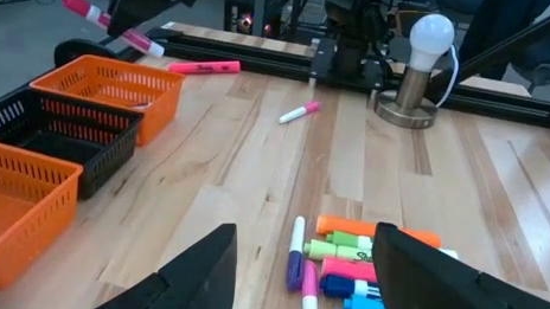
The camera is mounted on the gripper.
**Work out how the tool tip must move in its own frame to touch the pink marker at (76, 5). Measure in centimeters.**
Left: 21.9 cm; up: 8.8 cm; forward: 34.1 cm.

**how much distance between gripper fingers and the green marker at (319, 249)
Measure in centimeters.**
24.7 cm.

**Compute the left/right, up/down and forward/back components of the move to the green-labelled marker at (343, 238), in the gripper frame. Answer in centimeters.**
Right: 5.5 cm; down: 12.3 cm; forward: 22.3 cm.

